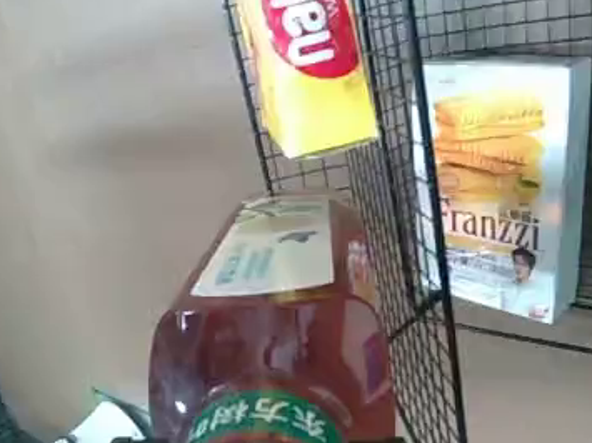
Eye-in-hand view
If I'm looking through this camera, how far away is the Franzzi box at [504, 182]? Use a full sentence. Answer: The camera sees the Franzzi box at [504, 182] at a depth of 38.4 cm.
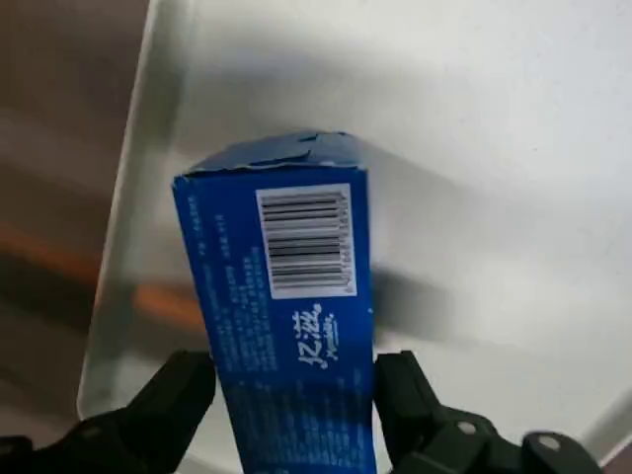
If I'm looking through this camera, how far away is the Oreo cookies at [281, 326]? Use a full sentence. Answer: The camera sees the Oreo cookies at [281, 326] at a depth of 11.8 cm.
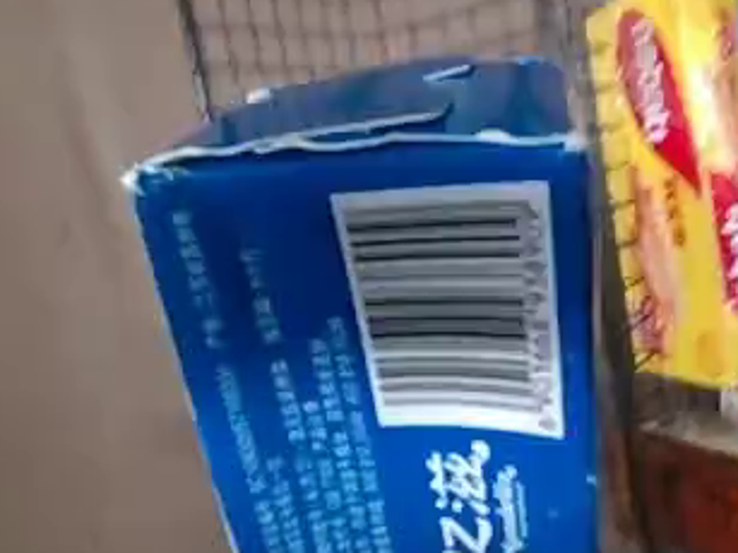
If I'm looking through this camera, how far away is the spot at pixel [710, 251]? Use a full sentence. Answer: The camera sees the spot at pixel [710, 251] at a depth of 42.2 cm.
